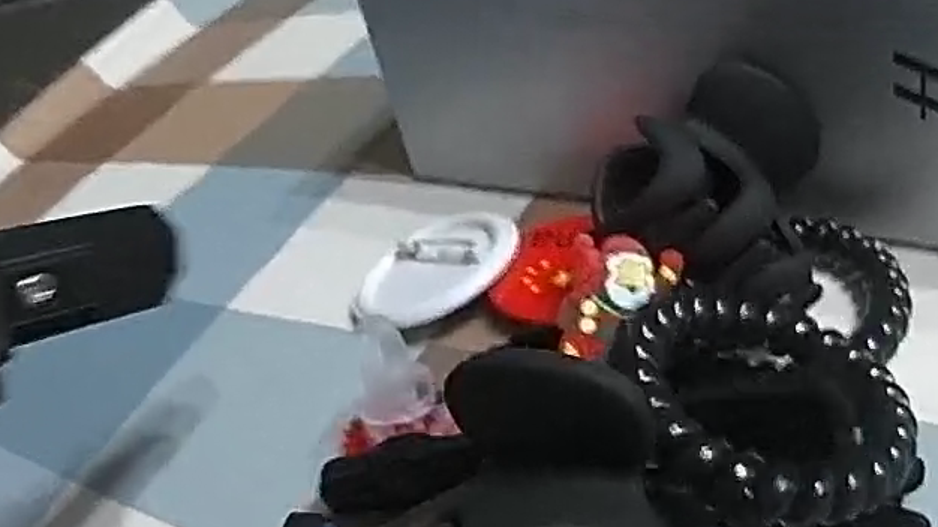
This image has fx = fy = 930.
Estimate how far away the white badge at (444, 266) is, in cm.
21.1
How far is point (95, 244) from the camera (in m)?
0.138
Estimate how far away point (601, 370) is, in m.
0.115
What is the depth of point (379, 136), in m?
0.286
